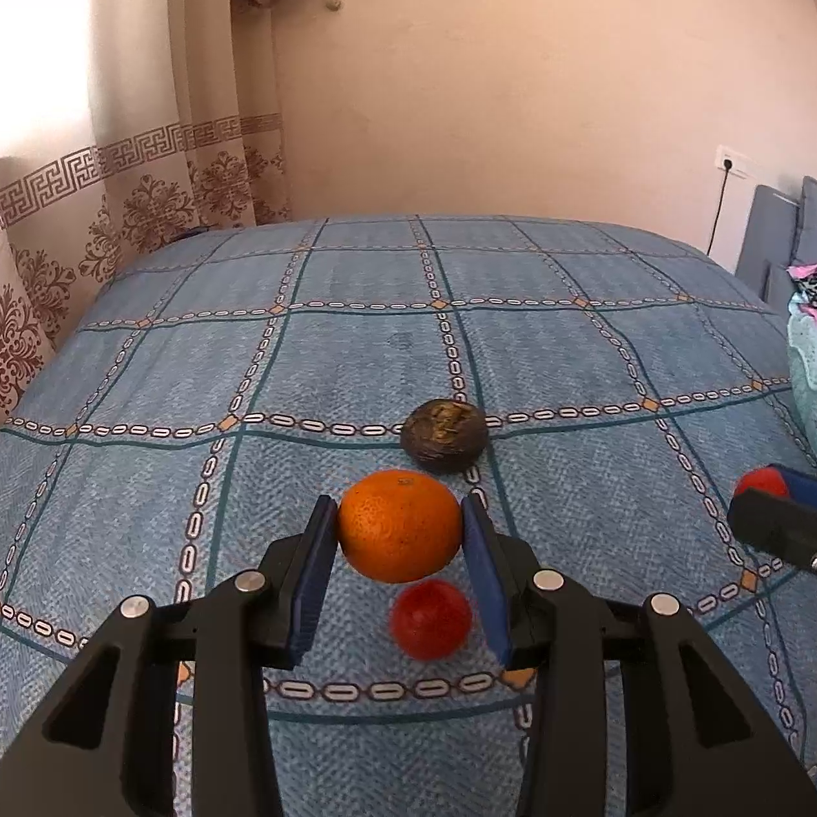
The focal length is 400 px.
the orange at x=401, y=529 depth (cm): 10.6
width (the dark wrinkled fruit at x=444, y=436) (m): 0.041
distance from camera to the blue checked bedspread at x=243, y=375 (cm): 23.5
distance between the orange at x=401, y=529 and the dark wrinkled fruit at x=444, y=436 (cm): 7.7
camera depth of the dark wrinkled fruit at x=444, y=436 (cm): 17.7
